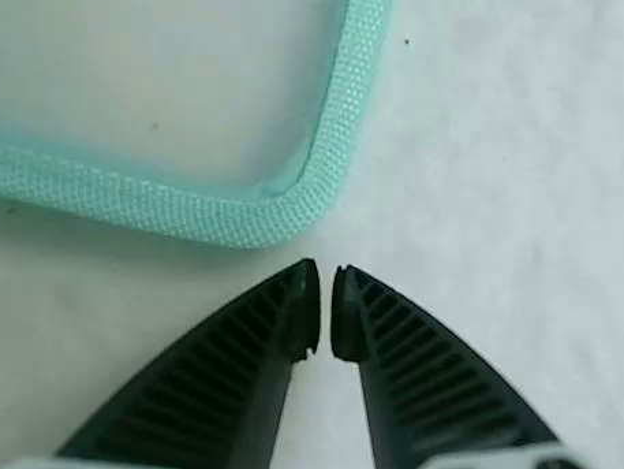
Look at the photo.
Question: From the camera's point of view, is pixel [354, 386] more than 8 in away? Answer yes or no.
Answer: No.

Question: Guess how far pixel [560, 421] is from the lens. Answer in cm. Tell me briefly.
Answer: The estimated depth of pixel [560, 421] from the camera is 16.7 cm.

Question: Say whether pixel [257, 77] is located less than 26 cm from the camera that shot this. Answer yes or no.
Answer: Yes.

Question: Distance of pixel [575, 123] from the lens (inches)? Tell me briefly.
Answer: Pixel [575, 123] lies at roughly 6.6 in from the camera.

